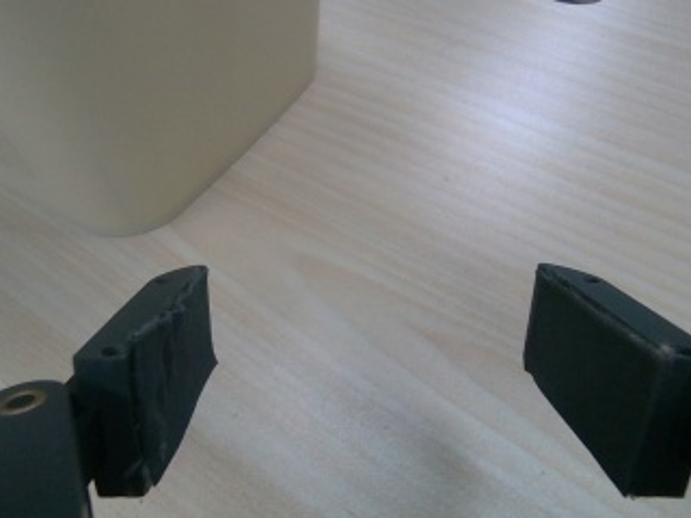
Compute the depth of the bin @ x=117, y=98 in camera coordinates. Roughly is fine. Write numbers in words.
five inches
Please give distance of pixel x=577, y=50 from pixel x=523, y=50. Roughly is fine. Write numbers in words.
one inch
